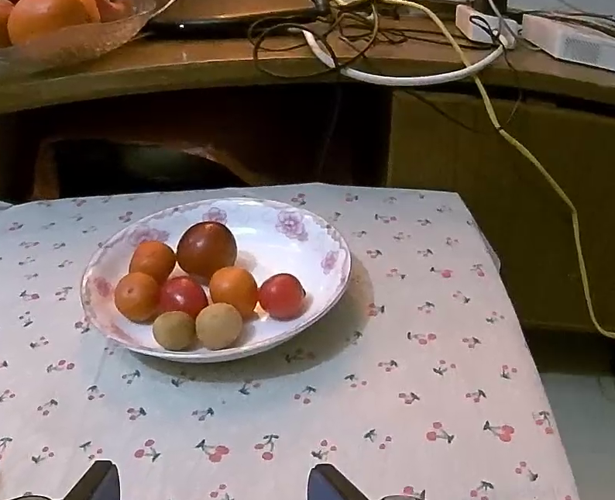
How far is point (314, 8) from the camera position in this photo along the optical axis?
0.58 meters

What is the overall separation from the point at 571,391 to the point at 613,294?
0.20 m

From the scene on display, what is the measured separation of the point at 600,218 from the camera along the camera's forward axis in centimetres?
51.4

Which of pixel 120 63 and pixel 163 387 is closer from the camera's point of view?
pixel 163 387

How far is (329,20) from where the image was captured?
22.23 inches

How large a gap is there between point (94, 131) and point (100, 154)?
0.04 m

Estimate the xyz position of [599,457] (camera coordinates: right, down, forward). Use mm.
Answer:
(362, 231, 596)

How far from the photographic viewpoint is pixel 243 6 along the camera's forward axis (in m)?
0.58

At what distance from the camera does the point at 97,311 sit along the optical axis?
34.4cm

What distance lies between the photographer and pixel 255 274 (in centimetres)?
40.9

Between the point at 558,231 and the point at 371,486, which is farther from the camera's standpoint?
the point at 558,231

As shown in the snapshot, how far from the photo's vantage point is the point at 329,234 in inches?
15.87

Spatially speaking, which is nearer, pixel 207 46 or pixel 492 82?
pixel 492 82

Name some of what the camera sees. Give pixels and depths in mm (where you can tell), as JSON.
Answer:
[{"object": "dark red plum", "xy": [207, 248], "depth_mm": 385}, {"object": "glass dish", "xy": [27, 58]}, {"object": "white flowered plate", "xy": [314, 244], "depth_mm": 412}]

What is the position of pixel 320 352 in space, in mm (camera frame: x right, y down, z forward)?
(8, 62, 349)

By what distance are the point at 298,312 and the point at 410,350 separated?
0.245ft

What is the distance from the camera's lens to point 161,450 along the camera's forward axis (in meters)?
0.28

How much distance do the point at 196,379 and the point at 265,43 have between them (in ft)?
1.11
